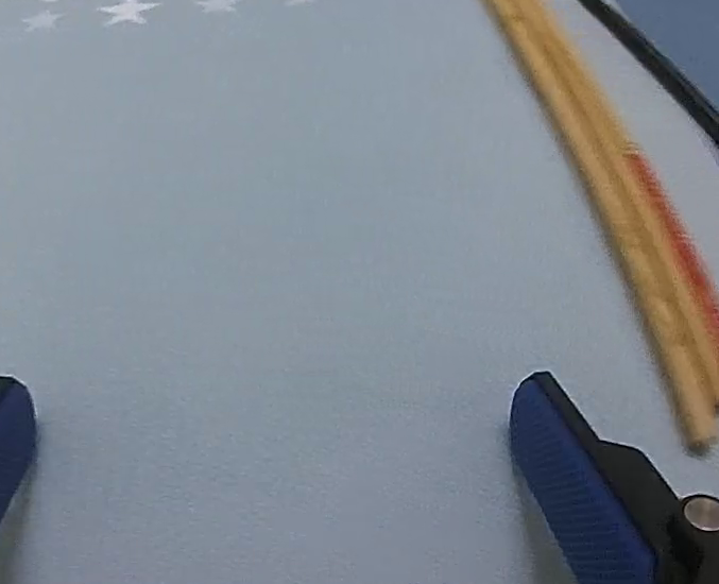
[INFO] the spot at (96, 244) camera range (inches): 5.6
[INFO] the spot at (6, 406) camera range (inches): 4.0
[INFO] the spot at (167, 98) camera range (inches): 6.6
